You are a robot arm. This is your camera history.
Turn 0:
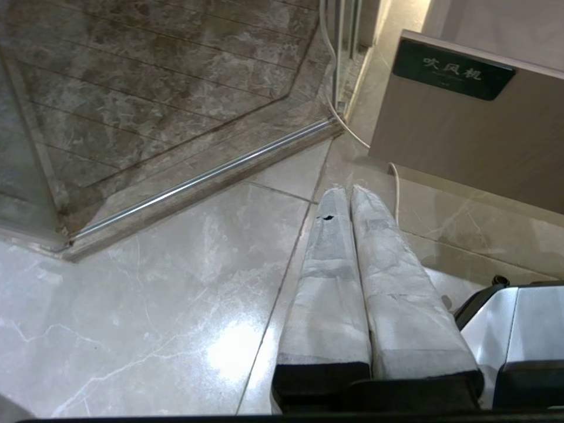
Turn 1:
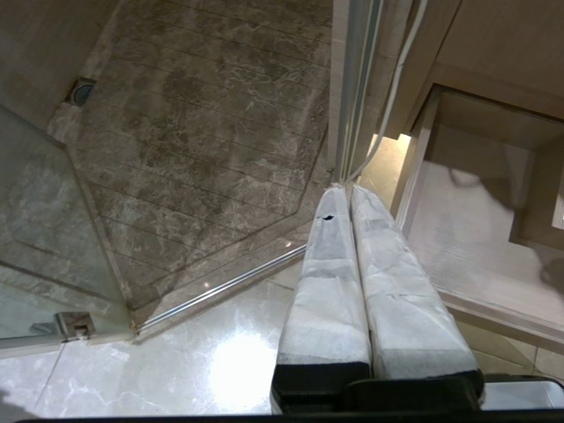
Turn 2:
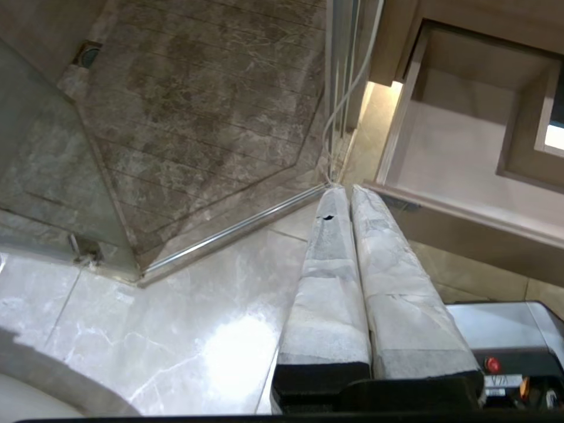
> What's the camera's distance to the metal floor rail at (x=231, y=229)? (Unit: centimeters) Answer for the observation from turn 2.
I'd estimate 97.5 cm.
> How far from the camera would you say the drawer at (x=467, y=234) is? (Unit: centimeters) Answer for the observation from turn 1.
72.2 cm from the camera.
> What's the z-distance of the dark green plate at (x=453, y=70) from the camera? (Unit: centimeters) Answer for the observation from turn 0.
Looks like 30.8 cm.
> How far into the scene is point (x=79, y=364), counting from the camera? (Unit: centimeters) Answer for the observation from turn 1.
Its depth is about 94.3 cm.
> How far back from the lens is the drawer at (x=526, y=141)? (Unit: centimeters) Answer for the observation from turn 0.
Around 36.2 cm.
